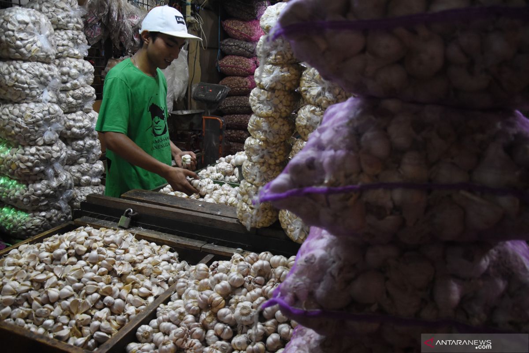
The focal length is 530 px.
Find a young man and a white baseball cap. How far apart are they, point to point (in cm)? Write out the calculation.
Young man: at (145, 110), depth ≈ 229.9 cm
White baseball cap: at (166, 23), depth ≈ 223.9 cm
Offset in the image plane ≈ 38.1 cm
Depth offset = 229.9 - 223.9 = 6.0 cm
Straight-line distance = √(offset in the image plane² + depth offset²) = √(38.1² + 6.0²) = 38.6 cm
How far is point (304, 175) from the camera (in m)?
1.00
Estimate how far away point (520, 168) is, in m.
0.97
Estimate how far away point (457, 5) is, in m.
0.96
